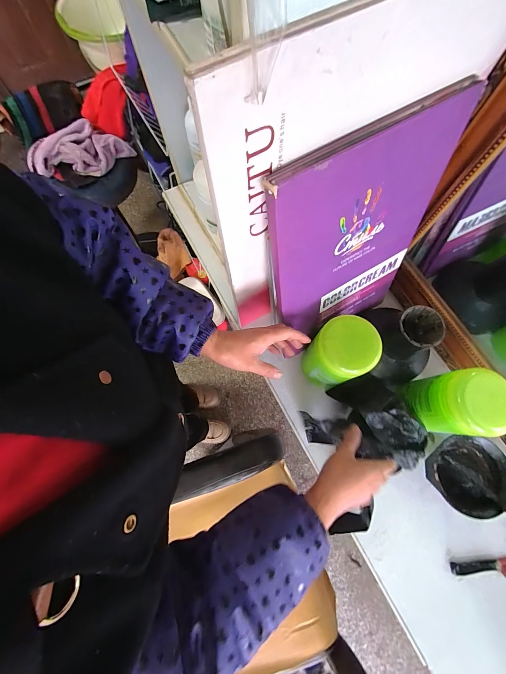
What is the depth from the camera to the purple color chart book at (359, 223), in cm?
39.4
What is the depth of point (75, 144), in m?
0.80
